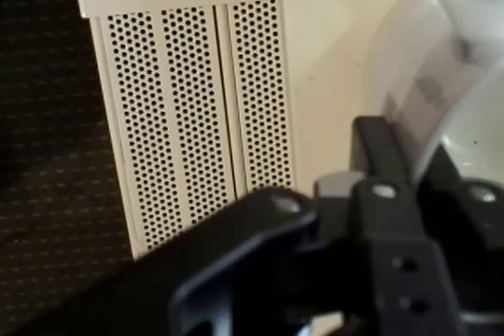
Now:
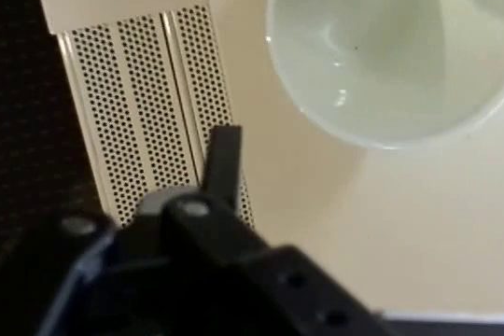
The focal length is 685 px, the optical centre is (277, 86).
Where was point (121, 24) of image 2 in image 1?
[166, 14]
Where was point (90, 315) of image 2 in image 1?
on the gripper
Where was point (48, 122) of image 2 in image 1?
[76, 55]
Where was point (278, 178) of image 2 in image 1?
hidden
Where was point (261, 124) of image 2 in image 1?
hidden
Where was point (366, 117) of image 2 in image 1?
hidden
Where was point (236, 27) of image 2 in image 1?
[321, 96]
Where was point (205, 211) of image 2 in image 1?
on the gripper
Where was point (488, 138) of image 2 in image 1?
out of view
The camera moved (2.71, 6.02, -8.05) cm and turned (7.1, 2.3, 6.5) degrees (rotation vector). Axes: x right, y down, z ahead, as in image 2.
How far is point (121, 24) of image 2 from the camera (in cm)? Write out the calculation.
Match in image 1: (166, 14)
Lens distortion: small
Corrected for the turn = (166, 14) rotated by (-7.1, -2.3, -6.5) degrees = (135, 113)
Disparity in y = 113 - 24 = 89 px
Pixels from centre = 113 - 86 = 27 px
Depth = (focal length * move down - pixels from centre * move ahead) / disparity = (685 * 6.02 - 27 * (-8.05)) / 89 = (4123.7 - (-217.35)) / 89 = 4341.05 / 89 = 48.8 cm
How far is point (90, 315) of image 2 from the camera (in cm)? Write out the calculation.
Match in image 1: it moves with the camera, so can't triangulate
Depth by eye: about 11.0 cm
